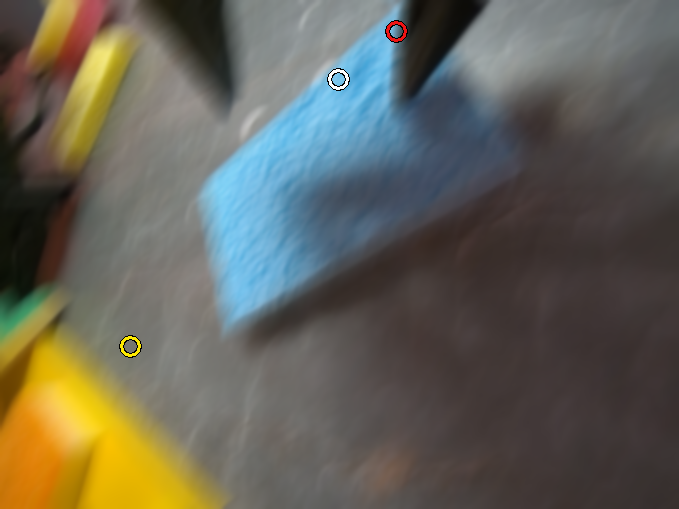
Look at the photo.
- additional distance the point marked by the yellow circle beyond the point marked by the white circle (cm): 5.4
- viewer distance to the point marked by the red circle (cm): 11.1
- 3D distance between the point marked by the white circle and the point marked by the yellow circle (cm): 18.9
